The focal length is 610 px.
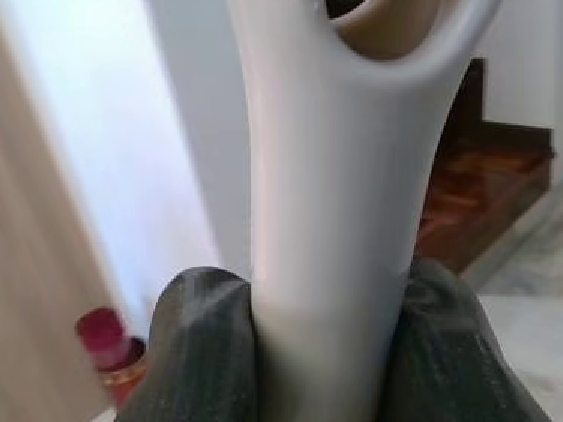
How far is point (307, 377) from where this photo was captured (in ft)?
0.259

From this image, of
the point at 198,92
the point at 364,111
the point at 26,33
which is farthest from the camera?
the point at 26,33

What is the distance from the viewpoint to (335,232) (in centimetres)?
7.1

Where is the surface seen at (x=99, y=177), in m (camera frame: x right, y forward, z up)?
(-0.288, 0.964, 0.051)

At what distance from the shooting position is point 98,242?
1124 millimetres

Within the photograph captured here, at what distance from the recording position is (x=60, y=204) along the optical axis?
1.117 metres

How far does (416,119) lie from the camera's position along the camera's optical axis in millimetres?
67

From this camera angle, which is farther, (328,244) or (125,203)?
(125,203)

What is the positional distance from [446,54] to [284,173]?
0.022 metres

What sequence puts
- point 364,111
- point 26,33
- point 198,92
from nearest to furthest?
1. point 364,111
2. point 198,92
3. point 26,33

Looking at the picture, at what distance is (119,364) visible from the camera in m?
1.048

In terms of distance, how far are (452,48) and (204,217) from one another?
2.461ft

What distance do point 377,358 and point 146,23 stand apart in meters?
0.684

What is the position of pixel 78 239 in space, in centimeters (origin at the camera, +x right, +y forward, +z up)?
(-39.0, 116.2, -5.5)

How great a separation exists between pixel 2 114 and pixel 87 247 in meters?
0.295

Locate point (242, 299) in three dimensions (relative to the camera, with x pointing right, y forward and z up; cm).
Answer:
(-0.5, 7.9, -1.2)

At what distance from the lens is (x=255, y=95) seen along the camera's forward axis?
0.070 m

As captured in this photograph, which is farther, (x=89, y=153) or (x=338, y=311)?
(x=89, y=153)

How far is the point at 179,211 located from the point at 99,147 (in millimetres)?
175

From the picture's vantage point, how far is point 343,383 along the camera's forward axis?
0.263 feet

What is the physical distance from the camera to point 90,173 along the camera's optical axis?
983mm

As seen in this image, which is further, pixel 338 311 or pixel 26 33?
pixel 26 33
